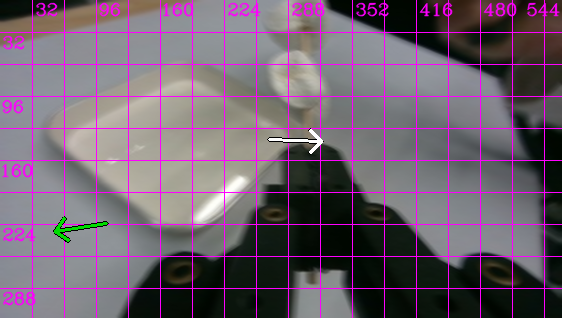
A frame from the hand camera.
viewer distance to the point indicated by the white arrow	27 cm
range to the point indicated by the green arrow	17 cm
